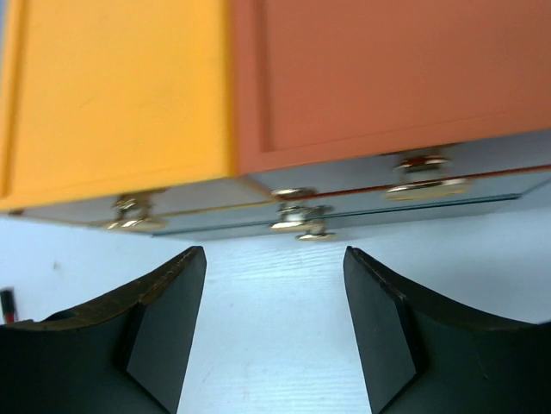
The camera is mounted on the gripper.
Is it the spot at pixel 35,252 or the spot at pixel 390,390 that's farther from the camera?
The spot at pixel 35,252
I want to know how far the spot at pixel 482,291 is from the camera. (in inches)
12.3 inches
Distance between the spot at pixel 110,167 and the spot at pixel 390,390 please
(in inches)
6.3 inches
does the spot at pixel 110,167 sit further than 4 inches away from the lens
Yes
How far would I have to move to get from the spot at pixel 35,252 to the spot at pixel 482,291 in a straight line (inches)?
22.6 inches
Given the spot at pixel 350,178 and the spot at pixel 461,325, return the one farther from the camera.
The spot at pixel 350,178
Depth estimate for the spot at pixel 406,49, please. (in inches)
5.4 inches
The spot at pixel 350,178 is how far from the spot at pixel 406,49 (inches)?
2.5 inches
